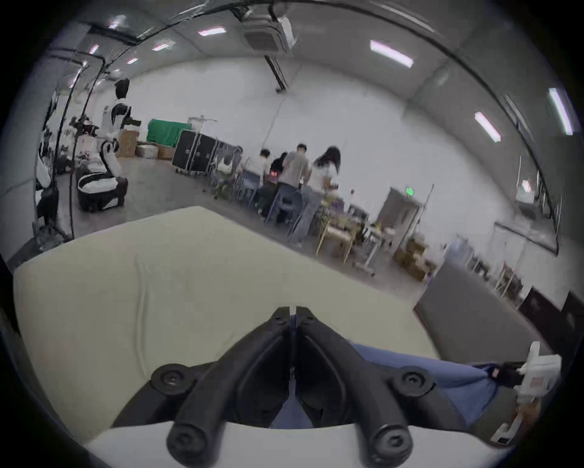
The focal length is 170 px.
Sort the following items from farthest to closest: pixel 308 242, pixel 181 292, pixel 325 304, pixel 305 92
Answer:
pixel 305 92, pixel 308 242, pixel 325 304, pixel 181 292

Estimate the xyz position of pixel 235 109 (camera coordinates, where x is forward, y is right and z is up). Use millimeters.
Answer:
(5261, -2180, 4786)

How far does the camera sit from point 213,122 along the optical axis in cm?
552.0

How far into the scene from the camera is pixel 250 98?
5057 mm

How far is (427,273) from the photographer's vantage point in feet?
13.28

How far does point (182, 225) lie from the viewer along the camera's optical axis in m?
0.93

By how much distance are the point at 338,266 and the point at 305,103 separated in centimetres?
549.0

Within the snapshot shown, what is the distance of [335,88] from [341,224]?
17.648 feet

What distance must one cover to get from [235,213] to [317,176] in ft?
5.26

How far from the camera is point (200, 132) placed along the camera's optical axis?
224.67 inches

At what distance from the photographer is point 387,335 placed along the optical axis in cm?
72.1

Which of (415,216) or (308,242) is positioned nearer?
(308,242)

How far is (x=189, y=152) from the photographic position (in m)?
3.90

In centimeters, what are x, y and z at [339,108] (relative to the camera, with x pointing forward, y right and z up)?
(471.3, 159.6, 429.9)

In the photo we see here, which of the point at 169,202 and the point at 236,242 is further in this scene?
the point at 169,202

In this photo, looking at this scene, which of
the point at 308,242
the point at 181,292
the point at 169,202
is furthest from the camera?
the point at 308,242

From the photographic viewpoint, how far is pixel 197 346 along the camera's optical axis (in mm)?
373

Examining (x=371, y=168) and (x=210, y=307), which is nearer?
(x=210, y=307)

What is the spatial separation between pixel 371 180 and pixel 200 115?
7.29 metres

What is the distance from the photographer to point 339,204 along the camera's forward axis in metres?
3.44

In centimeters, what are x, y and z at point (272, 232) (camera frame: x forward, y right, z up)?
(291.3, -33.2, 3.6)

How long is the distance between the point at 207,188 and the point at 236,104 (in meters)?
4.02

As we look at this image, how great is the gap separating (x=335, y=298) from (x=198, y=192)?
3.56 meters
